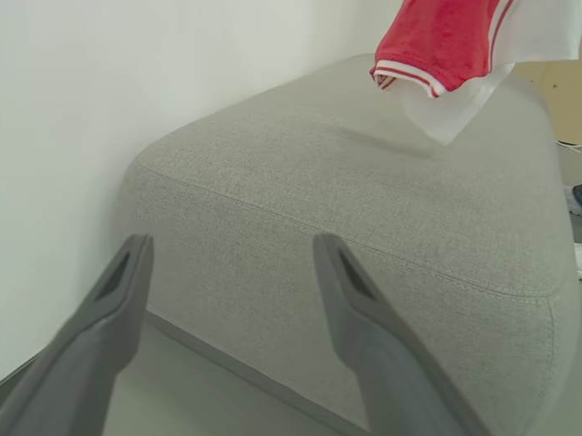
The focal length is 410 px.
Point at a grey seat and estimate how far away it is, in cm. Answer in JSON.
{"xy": [358, 191], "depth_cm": 43.5}
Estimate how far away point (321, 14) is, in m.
1.027
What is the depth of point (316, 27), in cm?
103.8
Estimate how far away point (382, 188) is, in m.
0.436
